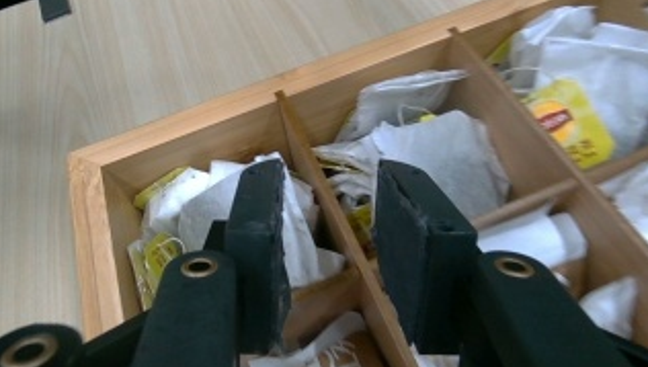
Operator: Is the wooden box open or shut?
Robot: Open
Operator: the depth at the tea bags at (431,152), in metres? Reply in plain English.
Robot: From where the picture was taken, the tea bags at (431,152) are about 0.144 m away.
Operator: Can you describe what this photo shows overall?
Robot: A wooden box split into compartments sits on a pale wood-grain surface, and its compartments hold white tea bags, some with yellow tags. Two dark gripper fingers reach in from the bottom of the view, hovering over the box.
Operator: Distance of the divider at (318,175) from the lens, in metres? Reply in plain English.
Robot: Along the camera's viewing axis, the divider at (318,175) is 0.142 m out.
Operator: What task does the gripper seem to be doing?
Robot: Picking or sorting tea bags
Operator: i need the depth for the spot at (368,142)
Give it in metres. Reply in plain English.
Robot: By my estimate, the spot at (368,142) is 0.137 m from the camera.
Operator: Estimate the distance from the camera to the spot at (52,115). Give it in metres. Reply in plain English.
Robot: The camera depth at the spot at (52,115) is 0.261 m.
